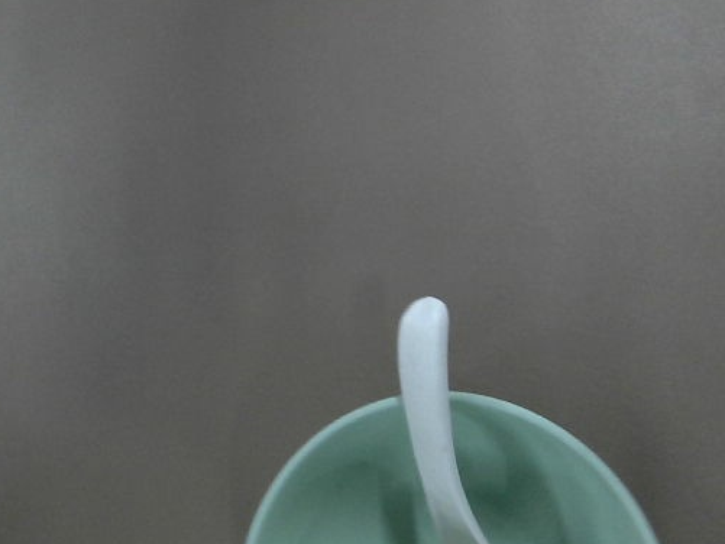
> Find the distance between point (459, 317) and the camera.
28.6 cm
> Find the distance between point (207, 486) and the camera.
28.9 cm
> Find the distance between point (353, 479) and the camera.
26.3 cm
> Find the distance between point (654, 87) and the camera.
29.6 cm
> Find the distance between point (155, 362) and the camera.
31.1 cm
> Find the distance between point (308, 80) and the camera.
33.7 cm
